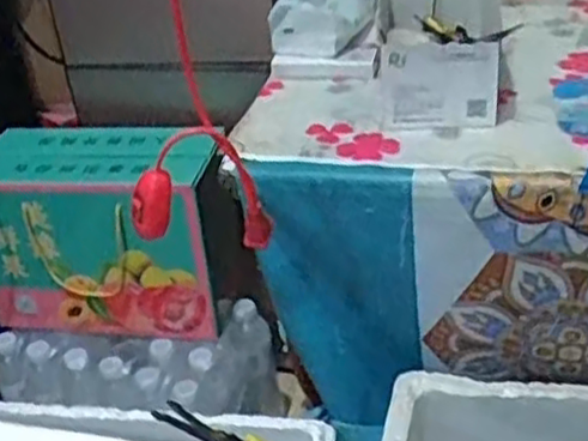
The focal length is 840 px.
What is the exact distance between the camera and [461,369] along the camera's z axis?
0.942 metres

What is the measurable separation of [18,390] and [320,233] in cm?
52.7

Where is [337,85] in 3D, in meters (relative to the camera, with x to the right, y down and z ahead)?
(0.051, -0.158, 0.982)

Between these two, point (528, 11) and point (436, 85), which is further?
point (528, 11)

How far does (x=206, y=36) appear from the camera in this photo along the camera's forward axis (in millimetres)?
1010

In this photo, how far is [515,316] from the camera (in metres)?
0.880

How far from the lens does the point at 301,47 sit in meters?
0.993

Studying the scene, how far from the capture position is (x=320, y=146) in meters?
0.856

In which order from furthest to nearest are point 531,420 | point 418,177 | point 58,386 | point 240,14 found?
point 58,386
point 240,14
point 531,420
point 418,177

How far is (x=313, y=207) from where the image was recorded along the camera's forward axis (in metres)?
0.845

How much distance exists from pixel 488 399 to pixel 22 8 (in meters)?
0.755

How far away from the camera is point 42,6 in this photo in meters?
1.070

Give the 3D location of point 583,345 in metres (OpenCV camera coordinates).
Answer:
(0.304, 0.131, 0.886)

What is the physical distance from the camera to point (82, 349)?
1094 mm

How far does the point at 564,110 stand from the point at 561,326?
22.3cm

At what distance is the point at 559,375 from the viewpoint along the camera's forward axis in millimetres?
921

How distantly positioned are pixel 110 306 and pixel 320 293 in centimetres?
31.4

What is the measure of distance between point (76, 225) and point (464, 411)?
19.86 inches

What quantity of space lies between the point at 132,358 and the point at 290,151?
393 millimetres

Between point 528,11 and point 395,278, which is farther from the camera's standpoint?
point 528,11

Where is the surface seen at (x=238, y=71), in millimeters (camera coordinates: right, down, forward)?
(-68, -184, 1029)

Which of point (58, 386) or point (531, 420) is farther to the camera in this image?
point (58, 386)

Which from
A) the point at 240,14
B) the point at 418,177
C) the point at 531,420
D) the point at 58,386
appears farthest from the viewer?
the point at 58,386
